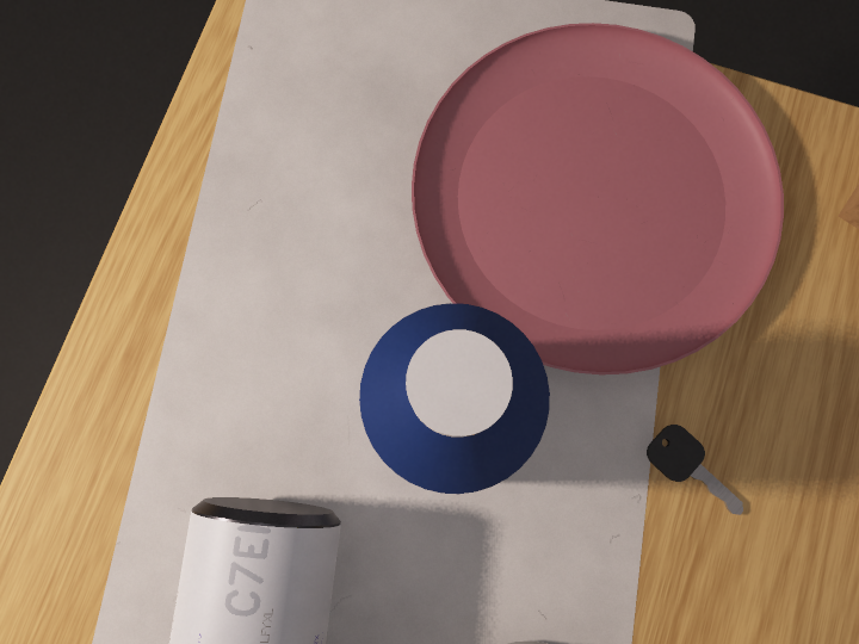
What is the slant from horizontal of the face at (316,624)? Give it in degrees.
68
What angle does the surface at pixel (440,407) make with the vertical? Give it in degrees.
90
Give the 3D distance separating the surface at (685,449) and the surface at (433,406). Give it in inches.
7.9
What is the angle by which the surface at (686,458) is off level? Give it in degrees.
0
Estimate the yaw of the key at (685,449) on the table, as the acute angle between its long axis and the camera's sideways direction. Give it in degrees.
44
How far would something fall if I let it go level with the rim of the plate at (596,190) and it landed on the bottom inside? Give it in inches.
0.5
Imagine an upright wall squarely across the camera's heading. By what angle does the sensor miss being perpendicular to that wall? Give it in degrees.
11
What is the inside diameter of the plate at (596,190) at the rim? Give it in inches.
7.5
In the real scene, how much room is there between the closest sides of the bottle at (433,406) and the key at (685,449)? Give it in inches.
2.7
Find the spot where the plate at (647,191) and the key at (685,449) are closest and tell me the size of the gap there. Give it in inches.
1.2
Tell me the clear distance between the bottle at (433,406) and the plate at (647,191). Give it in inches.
0.3
